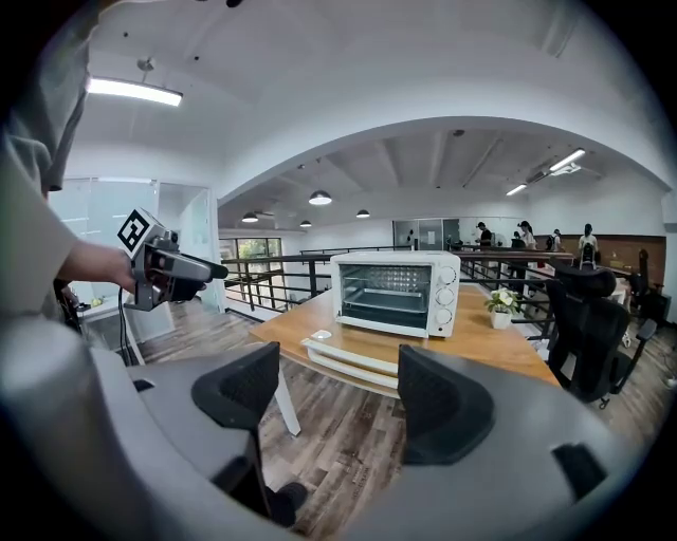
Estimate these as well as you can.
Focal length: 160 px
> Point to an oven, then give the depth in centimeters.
(x=394, y=294), 70.9 cm
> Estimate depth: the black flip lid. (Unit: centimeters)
black flip lid not found
